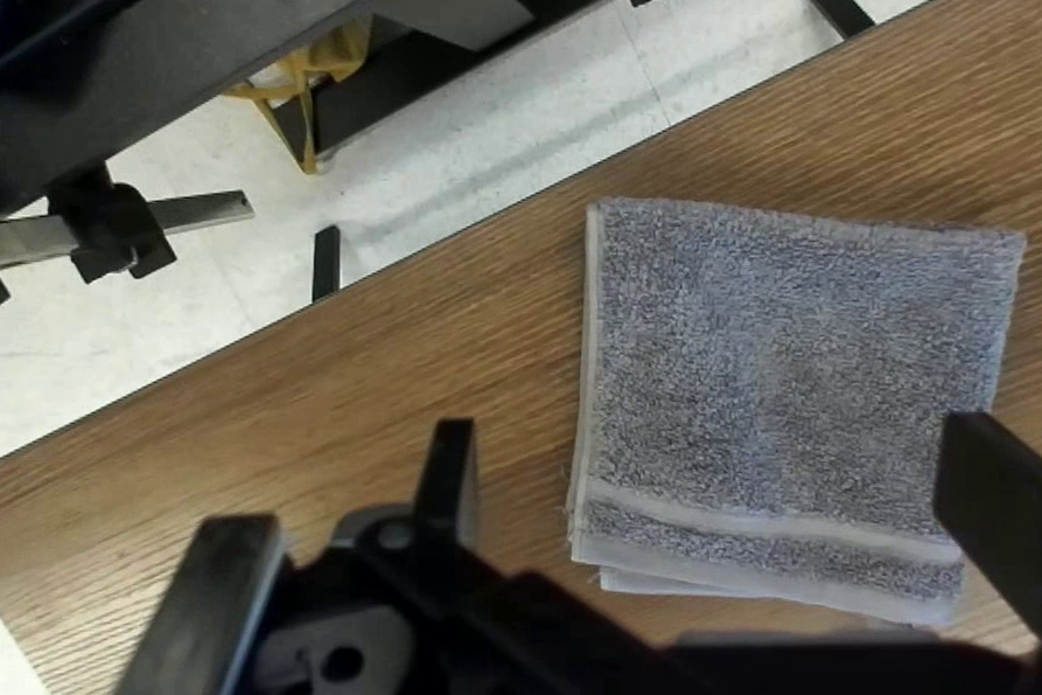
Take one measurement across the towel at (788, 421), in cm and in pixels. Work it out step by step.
True size ≈ 17.2 cm
Edges: (772, 596), (807, 216)
Apparent size = √((807 − 772)² + (596 − 216)²) = 382 px
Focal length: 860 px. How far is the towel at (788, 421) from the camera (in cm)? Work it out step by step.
Depth = focal length × true size ÷ apparent size = 860 × 17.2 ÷ 382 = 38.7 cm
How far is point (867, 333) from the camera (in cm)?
35.0
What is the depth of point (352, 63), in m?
1.03
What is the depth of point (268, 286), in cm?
118.5
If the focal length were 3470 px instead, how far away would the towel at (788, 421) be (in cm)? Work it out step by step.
Depth = focal length × true size ÷ apparent size = 3470 × 17.2 ÷ 382 = 156.2 cm
